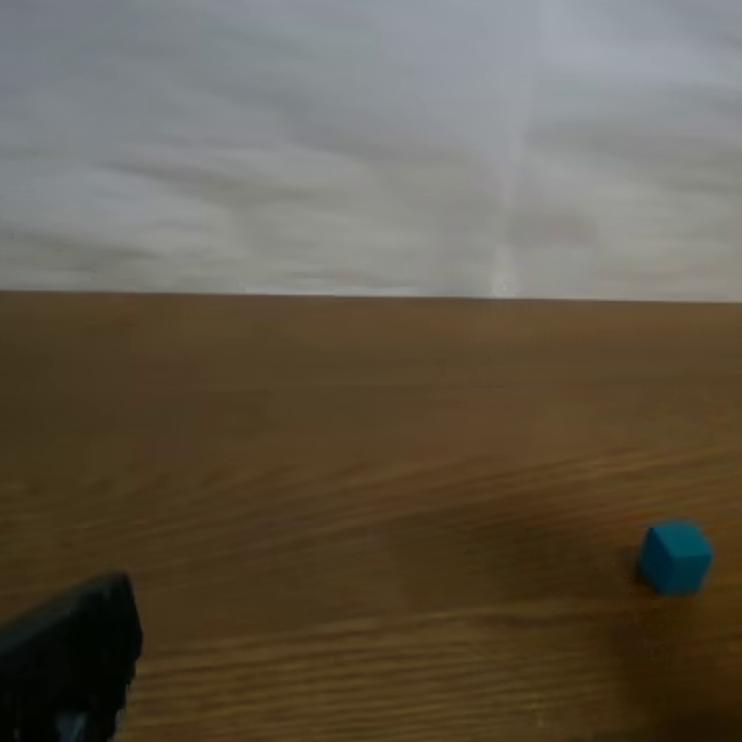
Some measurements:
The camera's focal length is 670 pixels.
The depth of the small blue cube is 34.9 centimetres.
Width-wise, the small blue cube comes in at 3.9 centimetres.
